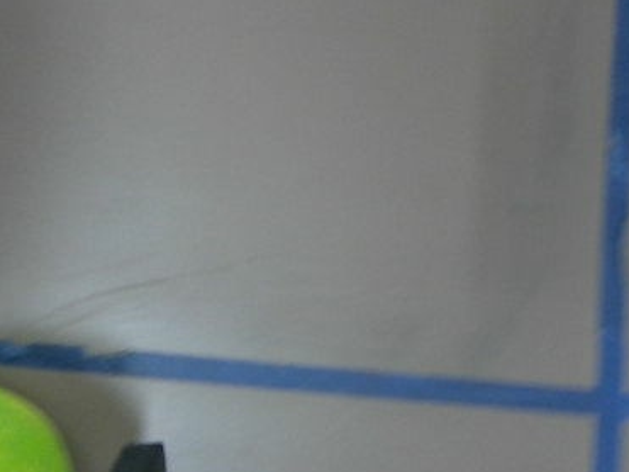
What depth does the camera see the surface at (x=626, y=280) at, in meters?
Around 0.279 meters

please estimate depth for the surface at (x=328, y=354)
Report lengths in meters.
Around 0.291 meters

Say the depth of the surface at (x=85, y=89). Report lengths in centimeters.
Around 28.8 centimeters

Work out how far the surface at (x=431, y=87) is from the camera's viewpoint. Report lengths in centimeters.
Around 27.7 centimeters

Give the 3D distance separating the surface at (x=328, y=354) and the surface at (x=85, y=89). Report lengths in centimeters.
Around 13.1 centimeters

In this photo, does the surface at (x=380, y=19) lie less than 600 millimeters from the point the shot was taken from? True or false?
True

